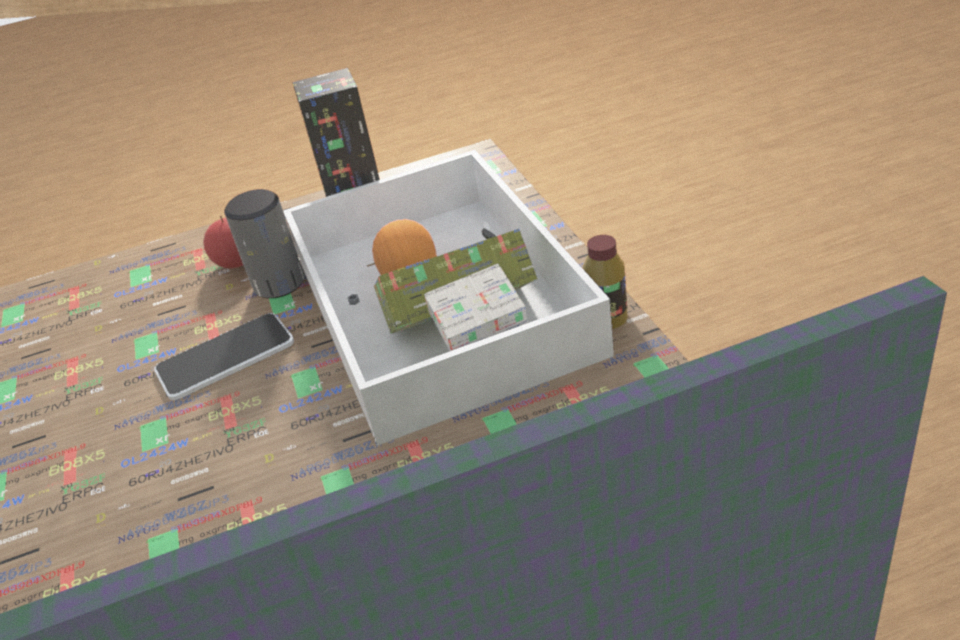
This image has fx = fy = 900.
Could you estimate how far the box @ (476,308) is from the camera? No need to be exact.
906mm.
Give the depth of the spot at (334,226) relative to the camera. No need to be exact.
1165mm.
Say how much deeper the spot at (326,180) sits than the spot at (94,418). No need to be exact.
169mm.
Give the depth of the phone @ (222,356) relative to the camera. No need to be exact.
1028mm.
